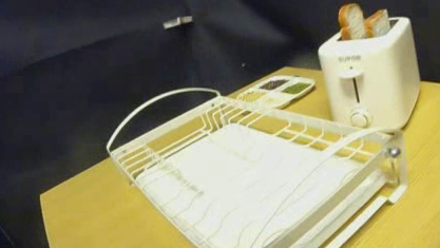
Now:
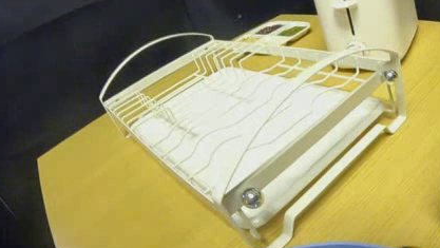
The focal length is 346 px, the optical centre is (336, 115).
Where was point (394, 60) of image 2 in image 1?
[397, 134]
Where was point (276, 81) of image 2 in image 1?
[282, 144]
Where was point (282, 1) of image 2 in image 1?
[286, 53]
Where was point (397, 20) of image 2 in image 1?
[400, 89]
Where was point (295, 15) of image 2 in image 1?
[299, 69]
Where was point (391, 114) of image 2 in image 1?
[393, 184]
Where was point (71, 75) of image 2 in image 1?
[74, 111]
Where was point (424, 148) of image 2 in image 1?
[423, 217]
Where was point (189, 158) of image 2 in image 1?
[201, 222]
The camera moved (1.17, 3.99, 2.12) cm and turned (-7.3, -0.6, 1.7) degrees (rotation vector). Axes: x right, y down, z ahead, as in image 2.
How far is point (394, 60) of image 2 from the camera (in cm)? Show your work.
In image 1: (397, 134)
Lens distortion: too large to triangulate
Depth ≈ 35.6 cm
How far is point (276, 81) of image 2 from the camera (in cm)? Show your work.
In image 1: (282, 144)
Lens distortion: too large to triangulate
Depth ≈ 53.7 cm
